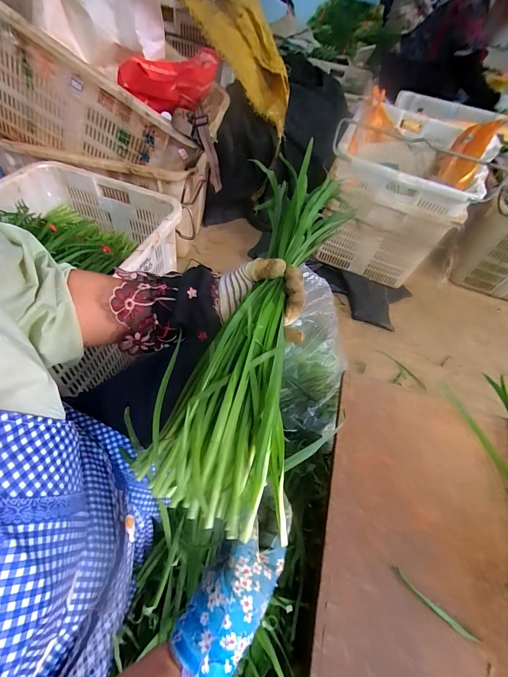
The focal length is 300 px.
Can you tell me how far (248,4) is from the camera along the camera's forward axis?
1006 millimetres

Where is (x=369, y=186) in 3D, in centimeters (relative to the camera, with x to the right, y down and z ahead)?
(36.2, -47.7, 94.9)

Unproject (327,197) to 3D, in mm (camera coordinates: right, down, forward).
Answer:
(95, -182, 392)

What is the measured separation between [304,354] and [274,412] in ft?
1.69

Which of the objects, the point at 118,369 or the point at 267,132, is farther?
the point at 267,132

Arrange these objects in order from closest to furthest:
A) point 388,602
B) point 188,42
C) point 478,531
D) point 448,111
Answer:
point 388,602
point 478,531
point 188,42
point 448,111

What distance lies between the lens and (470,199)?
861mm

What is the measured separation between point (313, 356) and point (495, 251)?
86.4cm

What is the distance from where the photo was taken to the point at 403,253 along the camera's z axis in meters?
1.08

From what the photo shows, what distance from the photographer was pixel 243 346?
11.56 inches

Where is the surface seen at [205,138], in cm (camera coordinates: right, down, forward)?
(-12.8, -53.3, 80.9)

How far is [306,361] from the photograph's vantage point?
76.4cm

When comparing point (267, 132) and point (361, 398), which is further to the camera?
point (267, 132)

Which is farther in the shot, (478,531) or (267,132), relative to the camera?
(267,132)

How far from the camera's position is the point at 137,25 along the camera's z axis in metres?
0.70

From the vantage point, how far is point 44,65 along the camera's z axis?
0.68 meters

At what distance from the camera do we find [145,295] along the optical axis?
1.129ft

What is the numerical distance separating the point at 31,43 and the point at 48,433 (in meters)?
0.89

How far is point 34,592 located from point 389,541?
0.38 metres

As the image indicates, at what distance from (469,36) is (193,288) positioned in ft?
7.02

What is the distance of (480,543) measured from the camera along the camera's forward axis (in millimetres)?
384

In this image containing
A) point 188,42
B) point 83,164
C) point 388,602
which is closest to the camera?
point 388,602

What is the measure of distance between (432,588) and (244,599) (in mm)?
262
